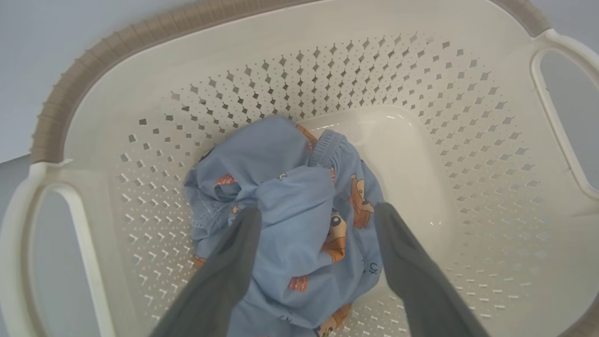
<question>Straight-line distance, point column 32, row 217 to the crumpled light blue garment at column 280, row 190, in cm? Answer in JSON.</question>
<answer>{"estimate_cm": 12.0}</answer>
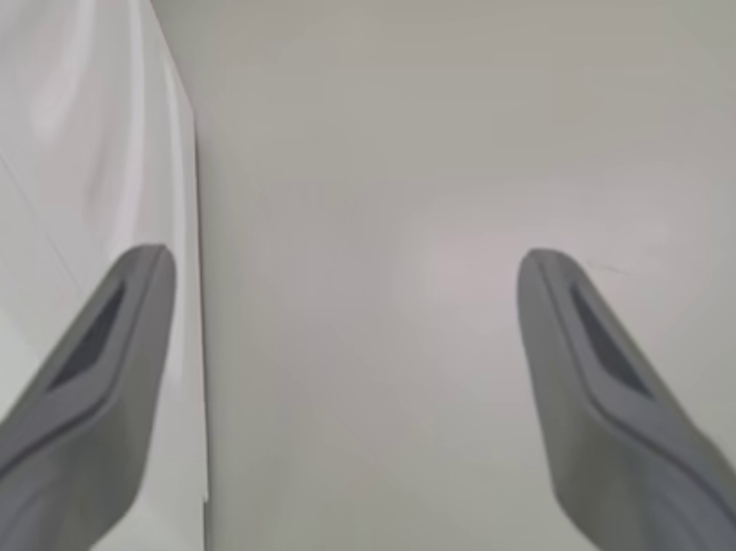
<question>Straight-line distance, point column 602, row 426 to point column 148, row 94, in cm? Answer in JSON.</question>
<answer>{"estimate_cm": 58.1}</answer>
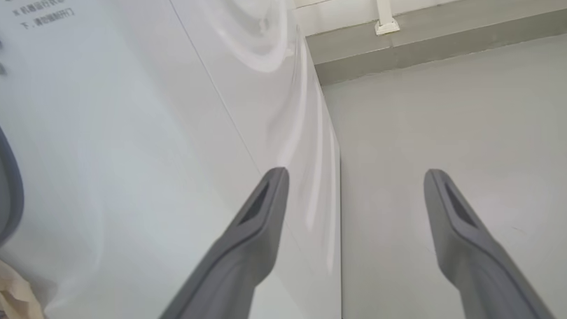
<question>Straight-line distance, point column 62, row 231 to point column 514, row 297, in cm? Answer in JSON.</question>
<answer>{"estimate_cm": 35.1}</answer>
